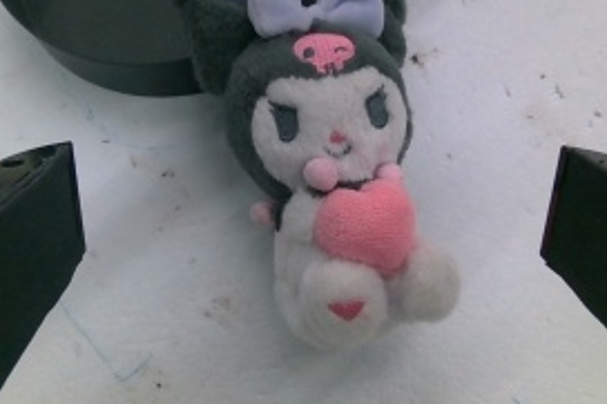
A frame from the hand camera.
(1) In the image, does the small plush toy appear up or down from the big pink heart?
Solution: up
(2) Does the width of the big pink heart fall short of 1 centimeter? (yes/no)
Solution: no
